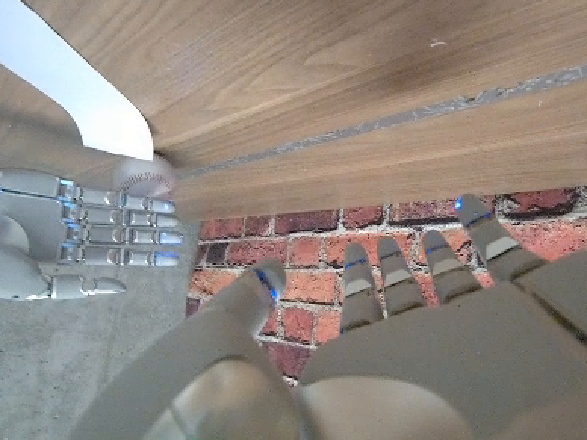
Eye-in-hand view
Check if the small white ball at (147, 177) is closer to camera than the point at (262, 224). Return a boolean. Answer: true
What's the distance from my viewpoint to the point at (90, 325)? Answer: about 85.6 centimeters
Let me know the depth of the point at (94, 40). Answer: about 27.2 centimeters
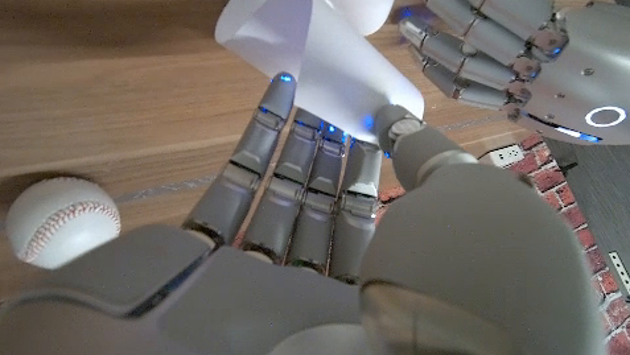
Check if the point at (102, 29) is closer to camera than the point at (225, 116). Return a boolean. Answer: true
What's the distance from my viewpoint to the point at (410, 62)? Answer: about 30.6 centimeters
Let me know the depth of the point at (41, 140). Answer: about 23.6 centimeters
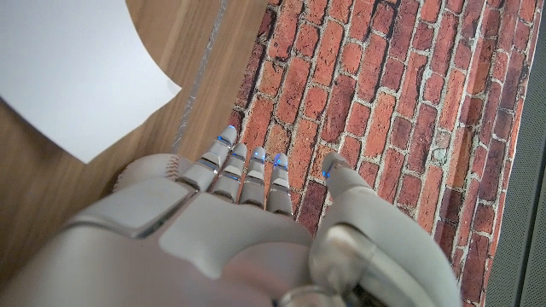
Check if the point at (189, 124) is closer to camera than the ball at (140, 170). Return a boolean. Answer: false
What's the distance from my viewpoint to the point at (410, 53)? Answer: about 58.0 centimeters
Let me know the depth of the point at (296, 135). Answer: about 53.6 centimeters
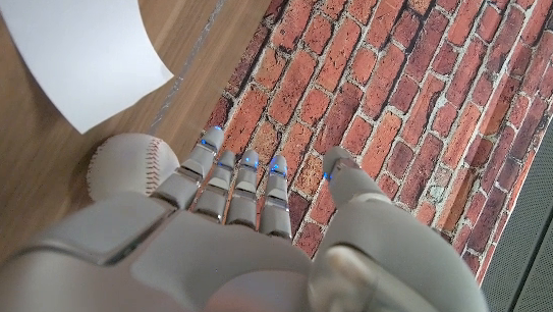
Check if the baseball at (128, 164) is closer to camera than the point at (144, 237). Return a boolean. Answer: false
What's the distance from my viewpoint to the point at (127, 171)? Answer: about 17.5 centimeters
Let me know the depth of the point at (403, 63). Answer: about 63.7 centimeters
